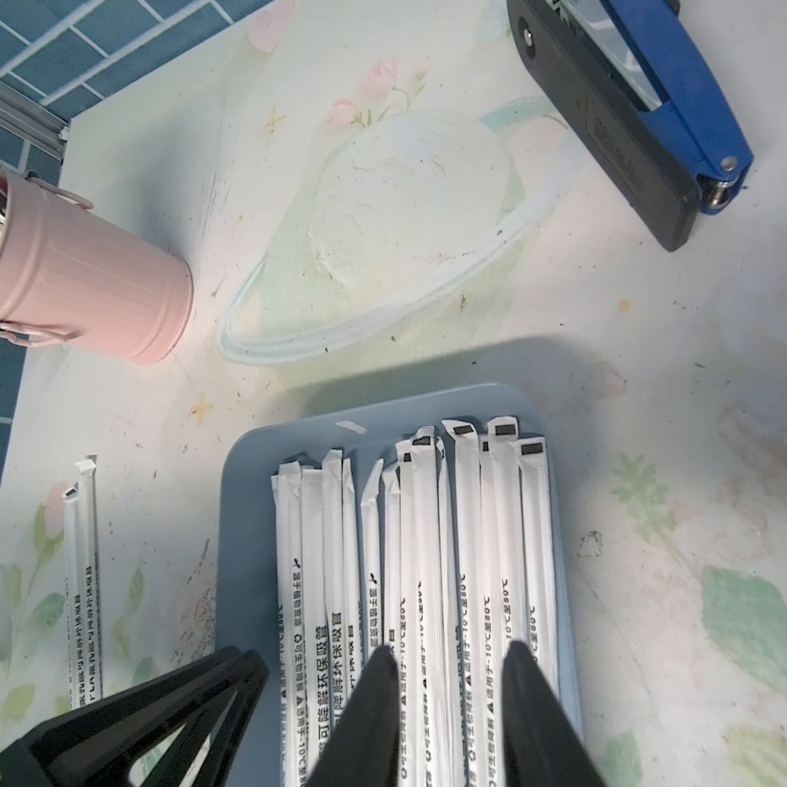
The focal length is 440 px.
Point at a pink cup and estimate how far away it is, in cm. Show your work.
Pixel: (84, 285)
Opposite edges: (54, 344), (110, 224)
Size in pixels = sqrt((110 - 54)^2 + (344 - 224)^2) = 132 px
True size ≈ 8.7 cm
Distance from the camera = focal length * true size / size in pixels = 440 * 8.7 / 132 = 29.0 cm
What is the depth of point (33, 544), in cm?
40.9
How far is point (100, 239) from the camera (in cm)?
30.4
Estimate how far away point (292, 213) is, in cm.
33.1
